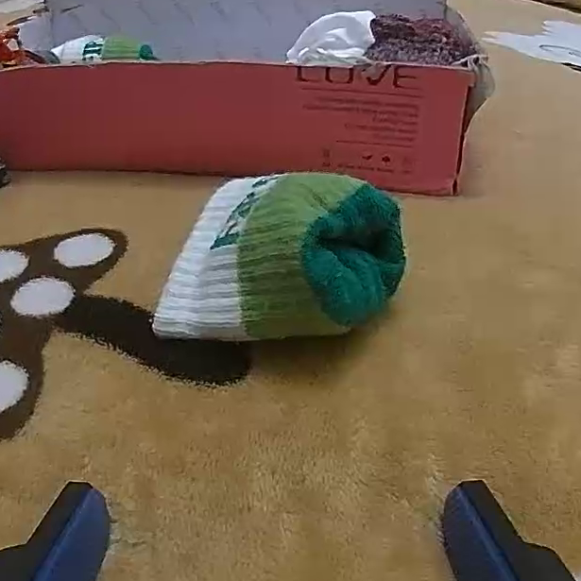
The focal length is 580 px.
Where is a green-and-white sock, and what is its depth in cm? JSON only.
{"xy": [280, 256], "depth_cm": 13.2}
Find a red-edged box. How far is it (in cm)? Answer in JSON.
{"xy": [222, 107], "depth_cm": 21.0}
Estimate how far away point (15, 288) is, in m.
0.173
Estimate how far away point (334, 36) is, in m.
0.283
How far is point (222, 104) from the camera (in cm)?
21.0
